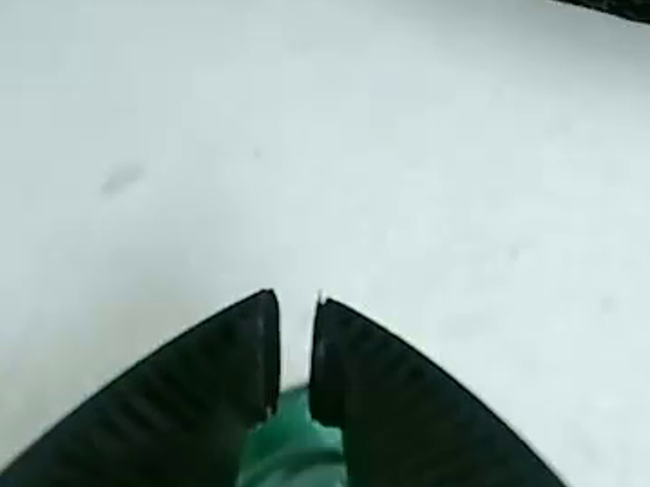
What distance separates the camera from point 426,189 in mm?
389

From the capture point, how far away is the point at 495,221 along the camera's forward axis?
0.373 m

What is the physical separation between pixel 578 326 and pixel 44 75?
32.0 cm

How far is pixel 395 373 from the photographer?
0.392 ft

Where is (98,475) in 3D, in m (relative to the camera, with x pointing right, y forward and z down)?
(-0.025, 0.094, 0.026)

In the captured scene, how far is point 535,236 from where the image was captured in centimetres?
36.7

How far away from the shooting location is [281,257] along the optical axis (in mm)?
378

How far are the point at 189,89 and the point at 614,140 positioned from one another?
223mm

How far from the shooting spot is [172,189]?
40.9 cm

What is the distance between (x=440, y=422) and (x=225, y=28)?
39.4 cm

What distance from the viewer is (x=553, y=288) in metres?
0.352

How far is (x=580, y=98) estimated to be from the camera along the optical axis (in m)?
0.405

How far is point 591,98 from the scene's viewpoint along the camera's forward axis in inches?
15.90

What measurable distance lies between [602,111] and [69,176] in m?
0.271

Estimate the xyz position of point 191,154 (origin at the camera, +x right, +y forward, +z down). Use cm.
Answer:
(-6.9, 41.9, -4.6)

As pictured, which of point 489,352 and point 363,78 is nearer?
point 489,352

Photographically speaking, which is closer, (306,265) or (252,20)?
(306,265)

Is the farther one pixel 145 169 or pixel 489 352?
pixel 145 169

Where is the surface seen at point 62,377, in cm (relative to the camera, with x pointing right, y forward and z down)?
(-11.4, 36.1, 5.8)

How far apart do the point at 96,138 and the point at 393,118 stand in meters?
0.158

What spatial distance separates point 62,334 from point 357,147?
0.540 ft
